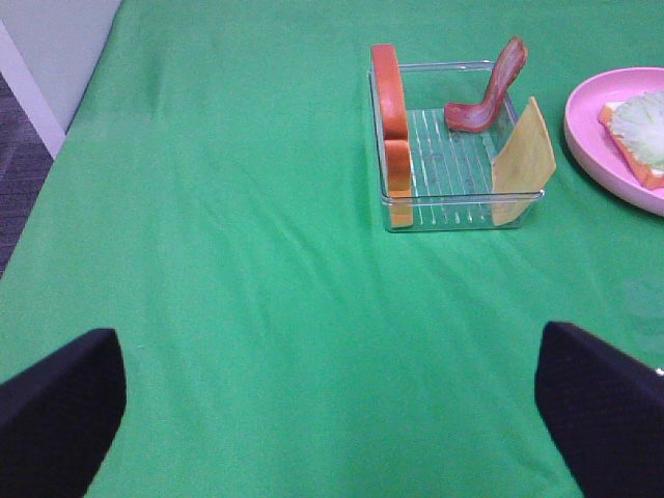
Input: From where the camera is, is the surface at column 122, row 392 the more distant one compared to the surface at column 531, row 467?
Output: No.
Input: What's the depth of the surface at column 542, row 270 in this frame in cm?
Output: 42.5
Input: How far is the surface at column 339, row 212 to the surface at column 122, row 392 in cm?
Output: 36.2
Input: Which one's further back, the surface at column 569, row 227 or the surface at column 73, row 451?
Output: surface at column 569, row 227
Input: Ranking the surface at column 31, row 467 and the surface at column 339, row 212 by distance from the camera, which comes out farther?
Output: surface at column 339, row 212
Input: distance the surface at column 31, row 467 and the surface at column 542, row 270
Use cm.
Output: 40.8
